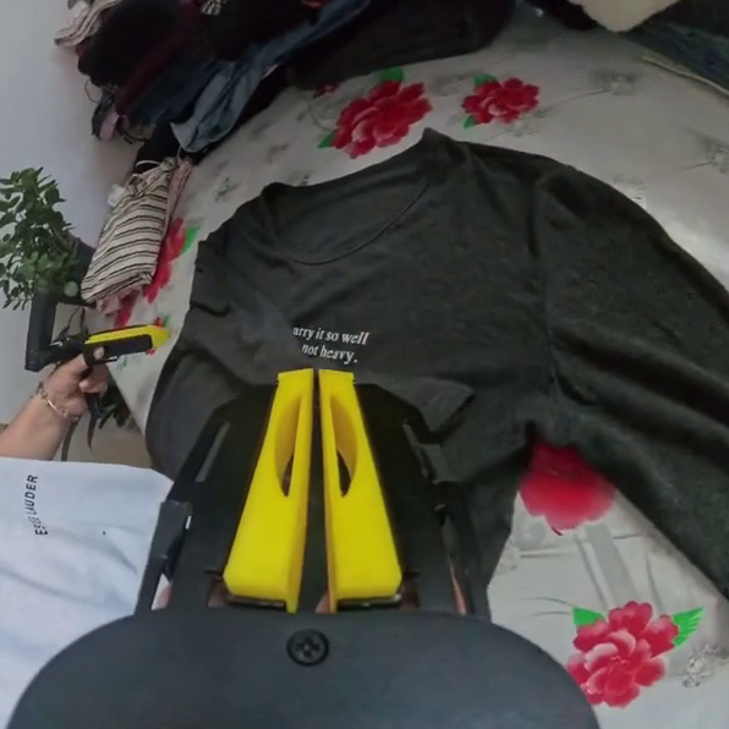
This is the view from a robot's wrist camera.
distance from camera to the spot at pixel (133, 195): 85.8 centimeters
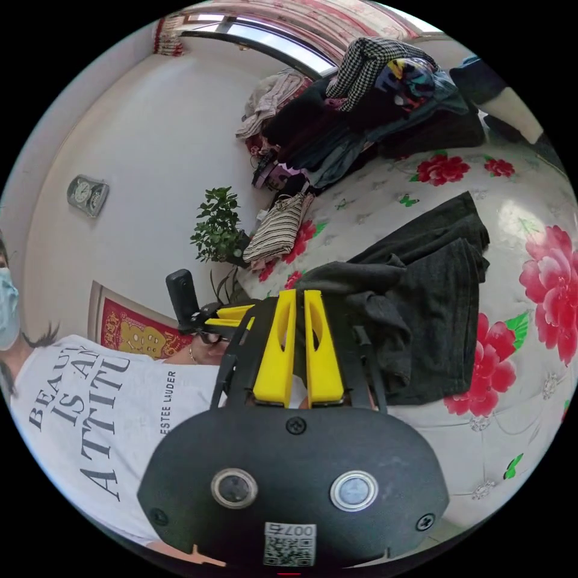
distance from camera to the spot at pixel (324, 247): 62.7 centimeters
